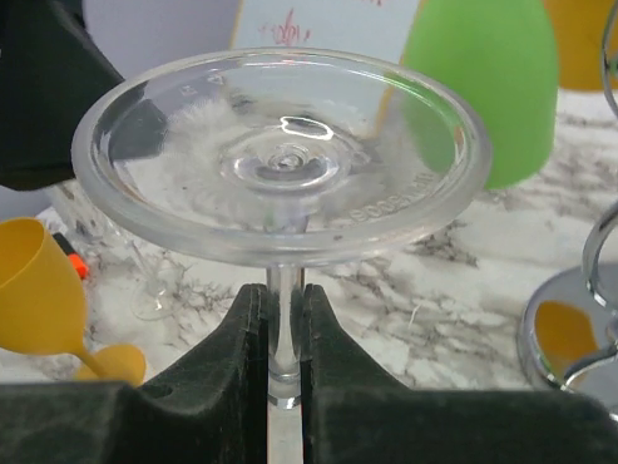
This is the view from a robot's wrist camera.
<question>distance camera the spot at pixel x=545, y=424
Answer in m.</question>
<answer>0.031</answer>
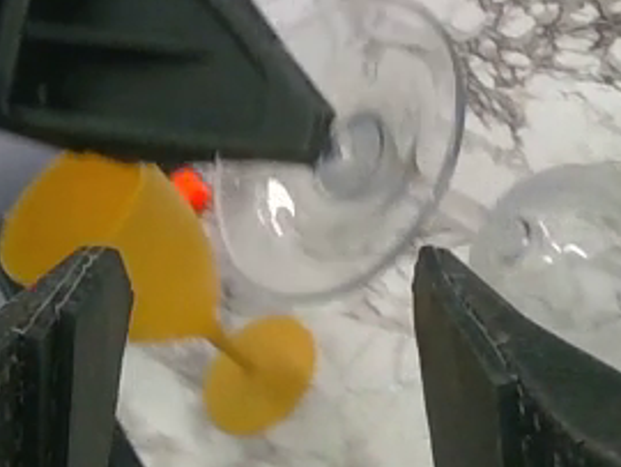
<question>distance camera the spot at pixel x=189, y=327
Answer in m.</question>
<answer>0.450</answer>
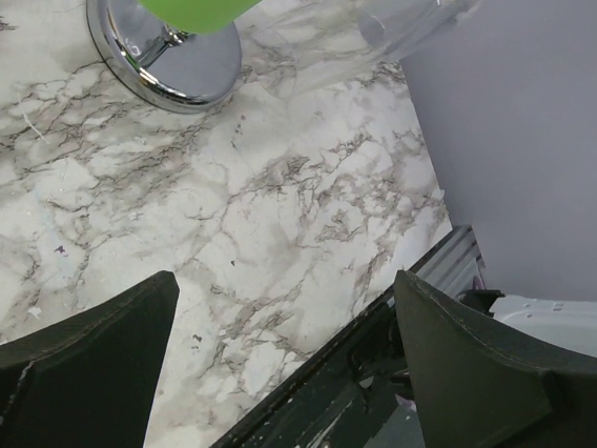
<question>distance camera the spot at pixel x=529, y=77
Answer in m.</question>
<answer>0.616</answer>
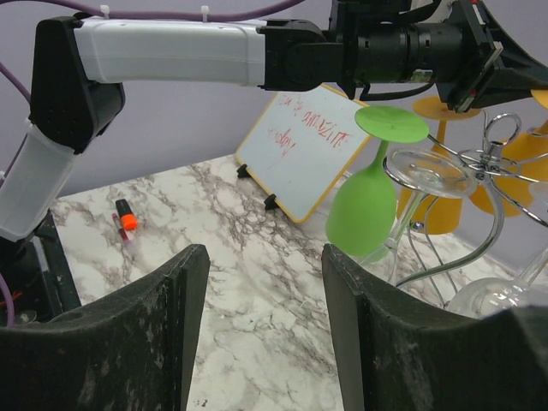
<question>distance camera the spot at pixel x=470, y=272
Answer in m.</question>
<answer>0.657</answer>
